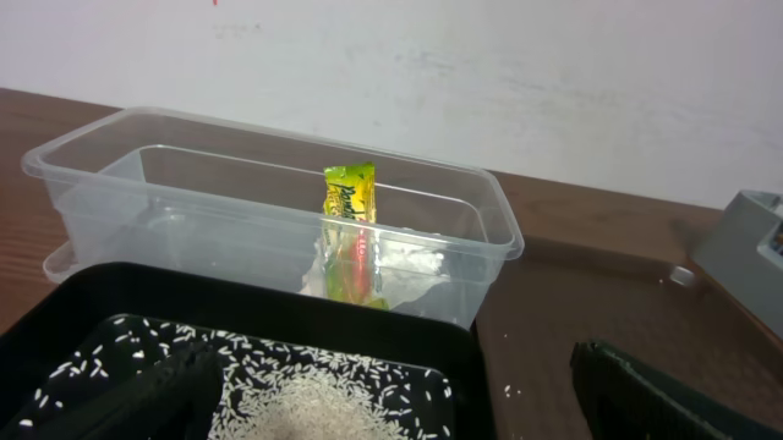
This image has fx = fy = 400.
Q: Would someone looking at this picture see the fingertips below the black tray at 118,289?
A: Yes.
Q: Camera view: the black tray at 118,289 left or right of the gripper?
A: Aligning the TCP with the black tray at 118,289 requires a shift to the left.
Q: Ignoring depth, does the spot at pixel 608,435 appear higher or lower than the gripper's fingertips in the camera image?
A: In the camera image, the spot at pixel 608,435 appears lower than the gripper's fingertips.
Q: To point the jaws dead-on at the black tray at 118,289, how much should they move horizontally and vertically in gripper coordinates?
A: In the gripper frame, pointing the fingers straight at the black tray at 118,289 calls for a shift of 18.5 centimetres left and 8.5 centimetres down.
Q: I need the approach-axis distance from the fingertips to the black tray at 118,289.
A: In the pointing direction, the distance still to close between the jaws and the black tray at 118,289 is 14.6 centimetres.
